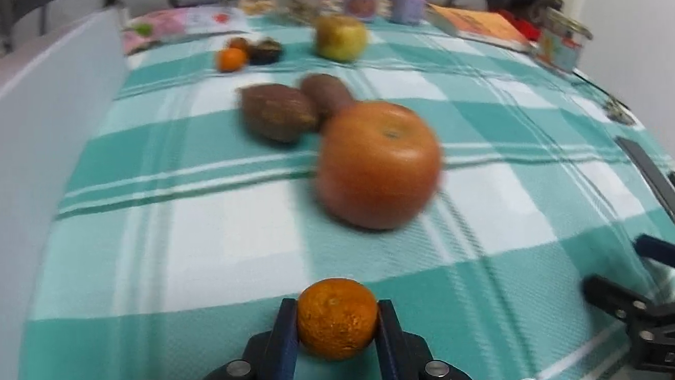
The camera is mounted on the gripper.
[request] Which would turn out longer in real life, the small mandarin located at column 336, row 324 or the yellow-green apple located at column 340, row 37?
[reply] The yellow-green apple.
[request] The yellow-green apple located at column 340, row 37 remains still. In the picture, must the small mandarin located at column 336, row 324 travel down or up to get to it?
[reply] Up.
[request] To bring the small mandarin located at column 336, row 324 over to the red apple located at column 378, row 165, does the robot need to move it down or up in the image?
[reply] Up.
